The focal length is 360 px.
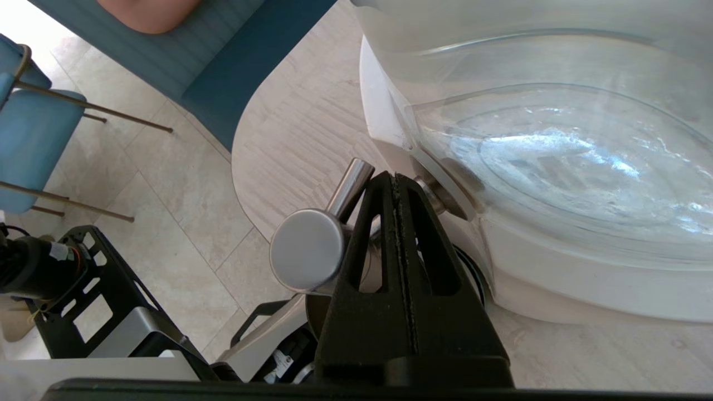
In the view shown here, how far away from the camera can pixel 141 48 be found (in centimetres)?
95.6

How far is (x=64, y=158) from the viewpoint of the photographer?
6.912 feet

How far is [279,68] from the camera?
50.0 cm

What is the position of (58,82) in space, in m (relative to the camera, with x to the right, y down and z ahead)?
(-2.027, -0.808, 2.412)

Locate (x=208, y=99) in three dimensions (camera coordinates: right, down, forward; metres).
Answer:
(-0.432, -0.296, 1.033)

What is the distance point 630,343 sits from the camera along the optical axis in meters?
0.271

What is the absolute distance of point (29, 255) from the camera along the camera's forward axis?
1.701 feet

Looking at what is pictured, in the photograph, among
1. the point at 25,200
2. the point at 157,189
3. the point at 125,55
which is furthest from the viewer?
the point at 157,189

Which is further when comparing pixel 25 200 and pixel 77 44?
pixel 77 44

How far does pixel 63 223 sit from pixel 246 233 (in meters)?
1.244

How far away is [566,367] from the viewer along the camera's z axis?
0.281 m

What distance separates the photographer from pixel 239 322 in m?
1.308

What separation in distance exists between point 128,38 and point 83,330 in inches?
29.45

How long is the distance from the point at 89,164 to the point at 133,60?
1.384 metres

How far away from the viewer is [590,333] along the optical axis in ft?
0.927

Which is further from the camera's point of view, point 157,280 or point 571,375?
point 157,280

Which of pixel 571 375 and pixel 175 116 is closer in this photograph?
pixel 571 375

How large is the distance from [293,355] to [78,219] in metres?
1.599

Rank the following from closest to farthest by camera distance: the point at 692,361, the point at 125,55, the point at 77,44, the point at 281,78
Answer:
the point at 692,361, the point at 281,78, the point at 125,55, the point at 77,44

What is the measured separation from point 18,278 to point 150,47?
0.704 m

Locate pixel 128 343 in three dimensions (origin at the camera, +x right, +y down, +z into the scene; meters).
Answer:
(-0.325, 0.200, 0.504)

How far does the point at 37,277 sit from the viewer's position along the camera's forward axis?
1.719 ft
